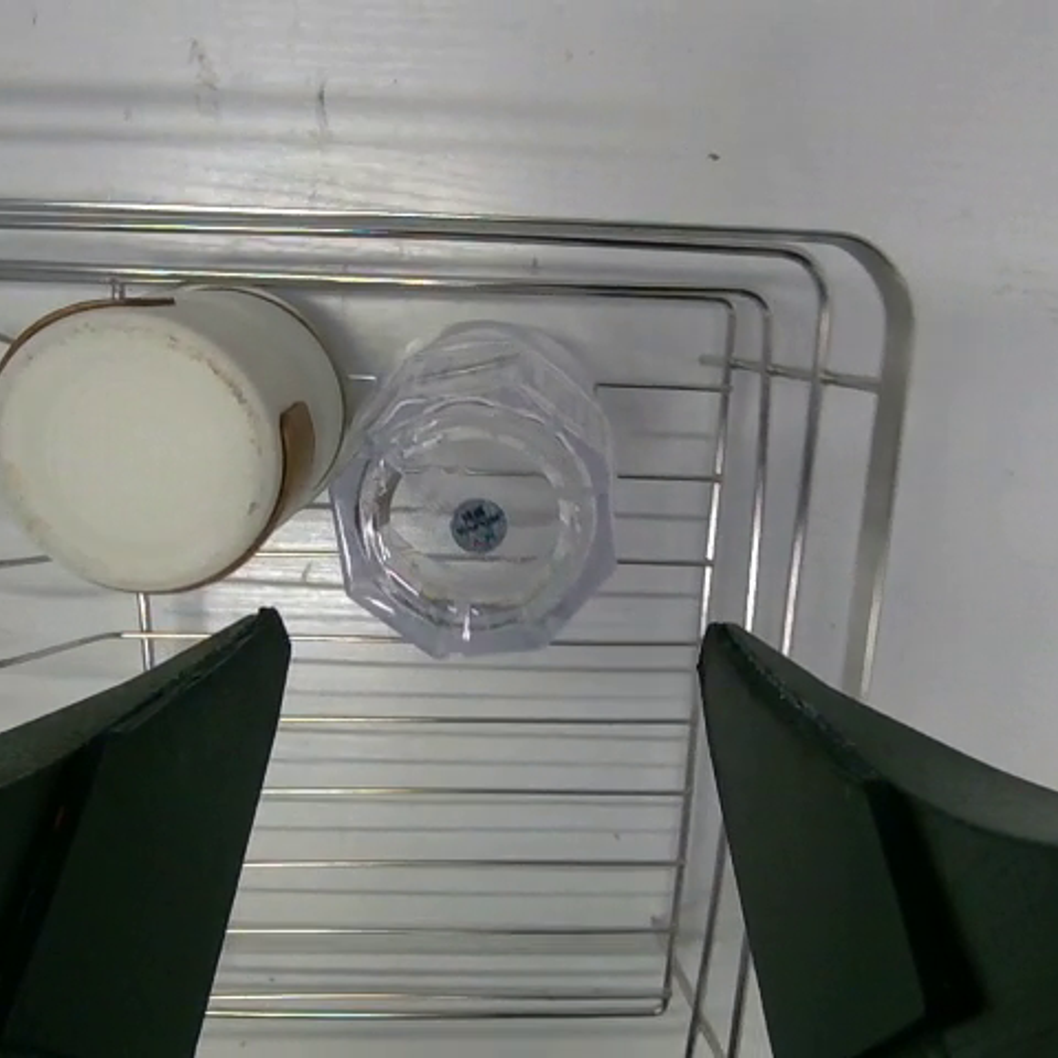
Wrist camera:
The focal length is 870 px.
Which side, left or right, should the arm veer to deliberately nudge the cup?
Answer:
Left
Looking at a transparency of this image from its reverse side, is the cup to the left or right?
Answer:
Right
